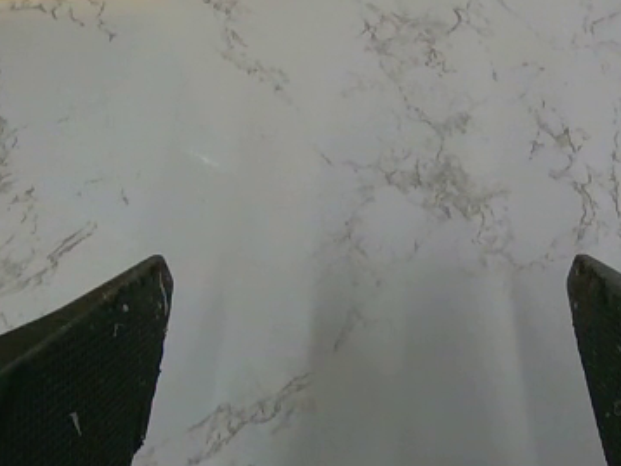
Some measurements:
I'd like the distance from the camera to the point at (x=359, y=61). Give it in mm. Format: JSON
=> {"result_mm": 254}
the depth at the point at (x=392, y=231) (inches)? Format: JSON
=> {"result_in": 8.7}
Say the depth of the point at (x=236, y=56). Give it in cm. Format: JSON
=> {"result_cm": 26.3}
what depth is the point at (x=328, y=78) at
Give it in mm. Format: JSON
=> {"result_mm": 253}
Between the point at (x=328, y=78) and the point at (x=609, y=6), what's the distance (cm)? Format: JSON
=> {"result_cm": 11.5}
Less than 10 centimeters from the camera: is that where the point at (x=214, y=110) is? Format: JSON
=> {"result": false}
